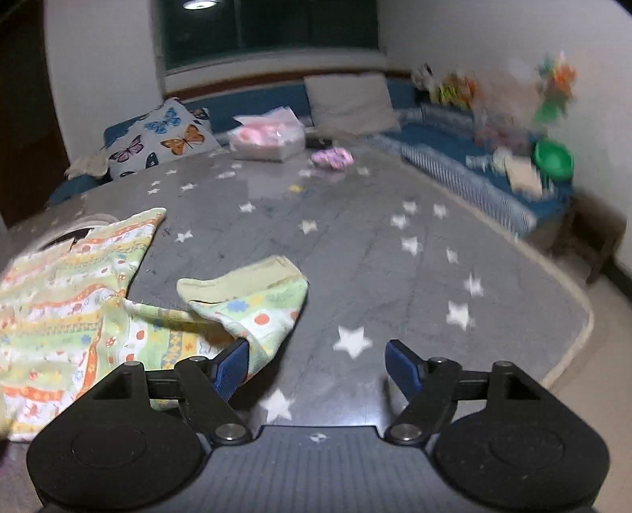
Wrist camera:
What's the depth of the spot at column 122, row 377 in this frame?
[1] 272 mm [2] 38 mm [3] 142 mm [4] 74 mm
[4]
How far is the spot at column 141, row 238 from where the picture was taken?
[1] 311 mm [2] 171 mm
[1]
When you look at this picture and think about how far things are from the camera, which would you say is nearer, the spot at column 126, row 211 or the spot at column 379, row 210?
[1] the spot at column 379, row 210 [2] the spot at column 126, row 211
[1]
Which of the spot at column 139, row 189 or the spot at column 413, row 280 is the shorter distance from the camera?
[1] the spot at column 139, row 189 [2] the spot at column 413, row 280
[2]
depth of the spot at column 409, row 276
[1] 248 mm [2] 172 mm
[1]
how far is the spot at column 409, row 276 from the spot at column 413, row 280 in real life
(Unit: mm)
7 mm
Next, the distance between the spot at column 379, row 210 and the spot at column 139, row 189.
[1] 434 mm [2] 200 mm
[1]
